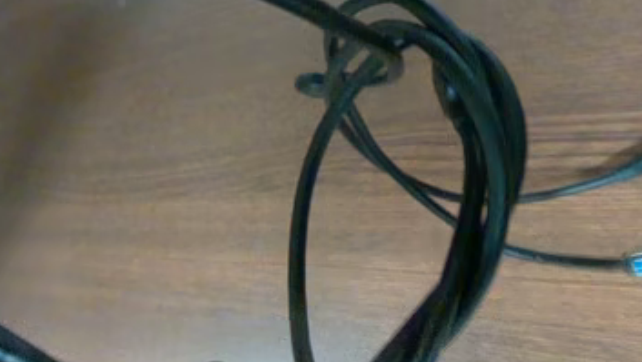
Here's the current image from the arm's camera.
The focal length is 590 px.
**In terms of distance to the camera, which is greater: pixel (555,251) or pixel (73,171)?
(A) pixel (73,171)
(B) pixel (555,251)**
(A)

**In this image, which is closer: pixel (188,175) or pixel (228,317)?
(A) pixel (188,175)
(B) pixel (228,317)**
(B)

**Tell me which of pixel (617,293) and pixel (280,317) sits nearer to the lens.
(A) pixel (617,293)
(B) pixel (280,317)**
(A)

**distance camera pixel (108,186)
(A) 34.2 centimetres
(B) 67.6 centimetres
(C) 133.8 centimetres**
(B)

